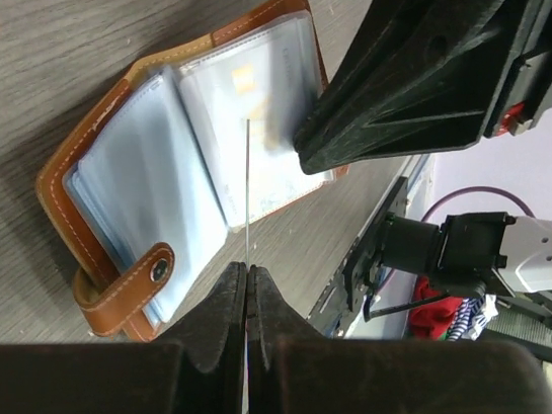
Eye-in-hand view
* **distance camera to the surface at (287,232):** 319mm
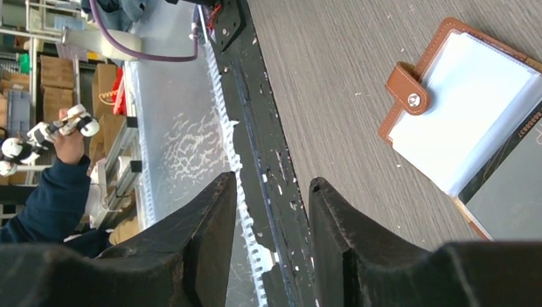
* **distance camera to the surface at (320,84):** 388mm
